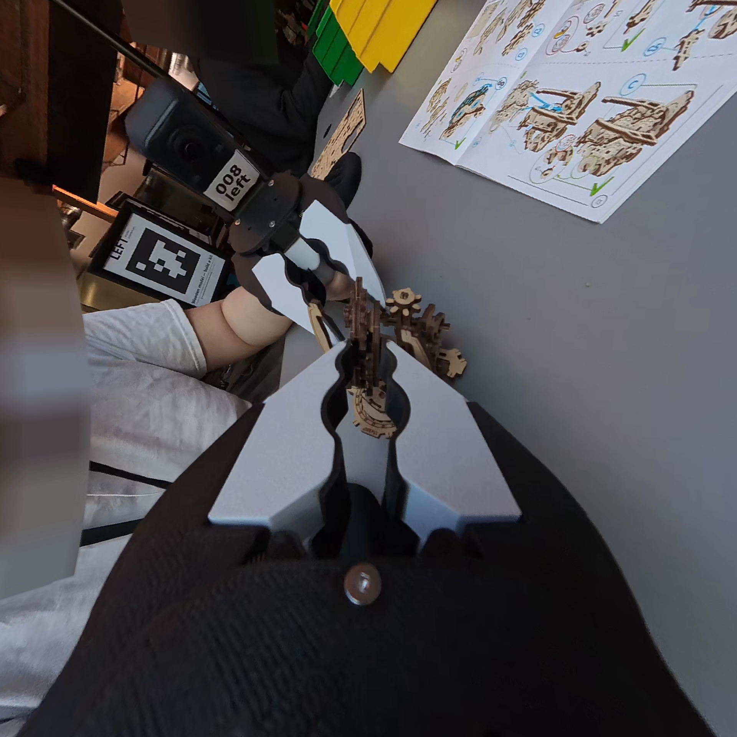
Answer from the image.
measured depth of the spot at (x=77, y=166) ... 438 centimetres
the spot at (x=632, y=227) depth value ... 13 centimetres
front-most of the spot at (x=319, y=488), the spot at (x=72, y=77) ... the spot at (x=319, y=488)
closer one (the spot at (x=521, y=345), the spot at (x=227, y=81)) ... the spot at (x=521, y=345)
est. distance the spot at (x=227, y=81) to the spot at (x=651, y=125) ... 118 centimetres
